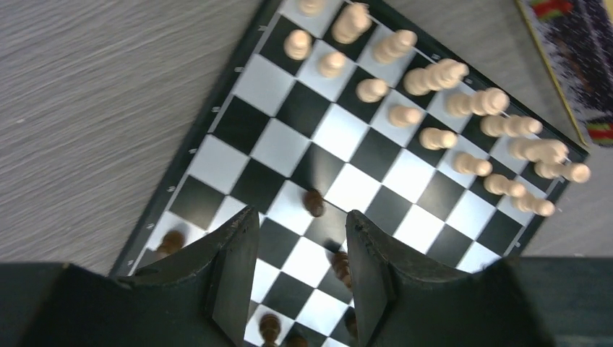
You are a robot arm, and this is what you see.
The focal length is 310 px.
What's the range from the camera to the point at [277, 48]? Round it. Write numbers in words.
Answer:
Twenty-one centimetres.
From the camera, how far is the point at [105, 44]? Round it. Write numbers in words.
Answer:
Twenty-two centimetres.
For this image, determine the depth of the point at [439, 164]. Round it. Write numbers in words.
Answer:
Twenty-four centimetres.
